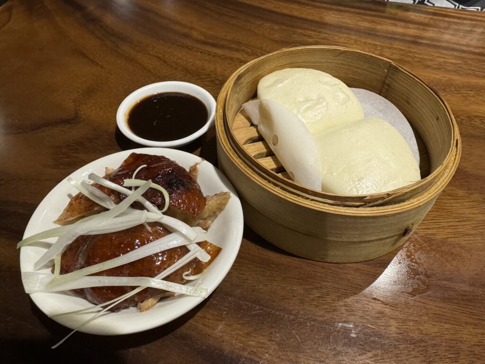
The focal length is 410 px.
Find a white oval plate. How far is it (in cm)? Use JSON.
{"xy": [166, 307], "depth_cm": 25.8}
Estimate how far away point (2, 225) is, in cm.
34.0
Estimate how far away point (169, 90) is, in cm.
41.3
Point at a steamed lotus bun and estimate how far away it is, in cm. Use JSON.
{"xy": [311, 97], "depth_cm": 34.5}
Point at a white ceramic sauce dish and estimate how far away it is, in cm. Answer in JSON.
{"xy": [160, 89], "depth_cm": 41.1}
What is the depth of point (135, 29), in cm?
52.7
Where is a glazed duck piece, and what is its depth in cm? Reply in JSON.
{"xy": [166, 179], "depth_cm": 28.8}
